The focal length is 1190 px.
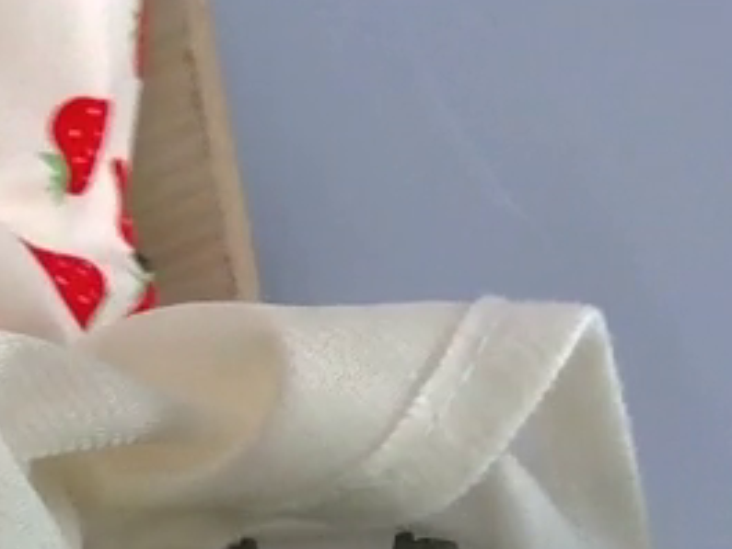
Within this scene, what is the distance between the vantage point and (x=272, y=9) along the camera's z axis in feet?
2.122

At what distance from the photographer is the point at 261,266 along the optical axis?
67.2 cm

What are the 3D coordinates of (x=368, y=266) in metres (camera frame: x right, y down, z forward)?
(0.001, -0.003, 0.662)

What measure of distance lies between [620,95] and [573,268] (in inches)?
3.64

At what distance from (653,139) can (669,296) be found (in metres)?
0.083

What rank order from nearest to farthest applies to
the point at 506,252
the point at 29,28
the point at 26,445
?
the point at 26,445
the point at 29,28
the point at 506,252

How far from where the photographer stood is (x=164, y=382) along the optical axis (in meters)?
0.138

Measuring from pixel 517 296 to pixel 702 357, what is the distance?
0.104 meters

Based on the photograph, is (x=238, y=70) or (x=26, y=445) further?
(x=238, y=70)

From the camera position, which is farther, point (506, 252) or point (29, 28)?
point (506, 252)

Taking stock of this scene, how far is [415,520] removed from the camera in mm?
138

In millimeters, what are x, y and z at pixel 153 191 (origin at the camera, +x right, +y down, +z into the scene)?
(-42, -16, 238)

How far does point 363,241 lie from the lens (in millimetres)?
661

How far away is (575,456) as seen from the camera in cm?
14.9

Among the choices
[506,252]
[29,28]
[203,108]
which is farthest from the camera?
[506,252]

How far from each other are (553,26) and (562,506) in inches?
19.81

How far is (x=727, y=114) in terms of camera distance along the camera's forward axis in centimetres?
61.4

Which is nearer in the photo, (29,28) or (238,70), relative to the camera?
(29,28)

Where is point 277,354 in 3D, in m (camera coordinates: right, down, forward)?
(-0.010, 0.009, 0.134)

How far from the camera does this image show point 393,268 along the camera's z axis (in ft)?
2.167

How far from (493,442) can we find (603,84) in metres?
0.511

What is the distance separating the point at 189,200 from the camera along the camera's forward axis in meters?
0.237

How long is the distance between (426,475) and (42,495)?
0.145 feet
